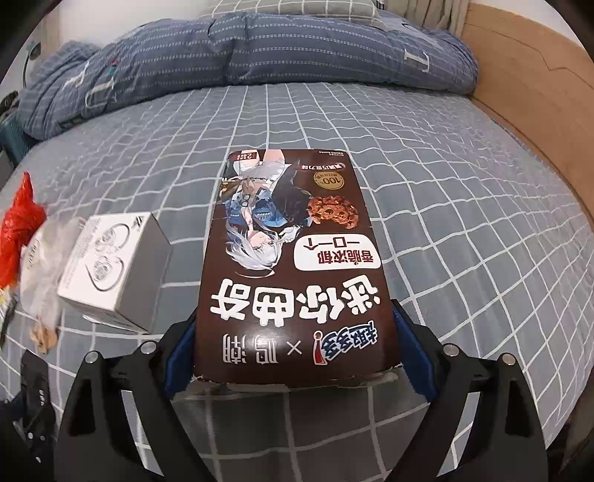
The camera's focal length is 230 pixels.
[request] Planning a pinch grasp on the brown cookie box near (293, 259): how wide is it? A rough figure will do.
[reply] 9 cm
